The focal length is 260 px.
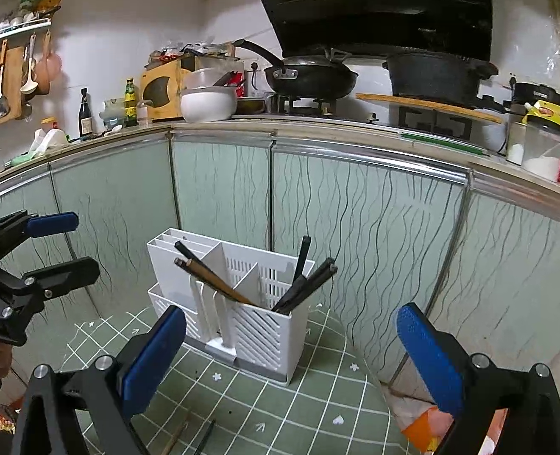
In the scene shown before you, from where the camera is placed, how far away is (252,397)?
320mm

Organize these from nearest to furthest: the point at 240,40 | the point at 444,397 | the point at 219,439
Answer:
the point at 444,397
the point at 219,439
the point at 240,40

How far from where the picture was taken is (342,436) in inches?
10.18

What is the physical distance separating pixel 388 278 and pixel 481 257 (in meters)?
0.221

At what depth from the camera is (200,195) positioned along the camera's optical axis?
2.766 ft

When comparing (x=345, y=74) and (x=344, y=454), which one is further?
(x=345, y=74)

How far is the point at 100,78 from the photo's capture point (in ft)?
3.012

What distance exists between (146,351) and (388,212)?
51.2 cm

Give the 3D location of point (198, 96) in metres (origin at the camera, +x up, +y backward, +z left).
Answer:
(0.399, -0.698, 0.251)

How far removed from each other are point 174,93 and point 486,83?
1.289m

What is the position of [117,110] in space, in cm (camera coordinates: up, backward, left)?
(59.7, -103.6, 82.4)

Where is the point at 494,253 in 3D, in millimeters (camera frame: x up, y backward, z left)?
(-46, -375, -412)

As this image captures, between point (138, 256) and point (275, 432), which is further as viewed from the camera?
point (138, 256)

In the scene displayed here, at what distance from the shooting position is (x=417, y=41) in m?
0.680

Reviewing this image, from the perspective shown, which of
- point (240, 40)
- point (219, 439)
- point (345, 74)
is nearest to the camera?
point (219, 439)

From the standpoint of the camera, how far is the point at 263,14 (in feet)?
3.407

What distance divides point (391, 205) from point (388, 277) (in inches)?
6.82

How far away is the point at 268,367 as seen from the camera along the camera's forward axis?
330 mm

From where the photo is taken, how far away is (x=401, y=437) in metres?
0.243

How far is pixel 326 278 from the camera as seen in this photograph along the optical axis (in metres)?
0.206

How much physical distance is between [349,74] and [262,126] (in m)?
0.376

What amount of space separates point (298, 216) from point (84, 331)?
0.563 meters

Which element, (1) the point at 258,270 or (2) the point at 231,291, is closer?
(2) the point at 231,291
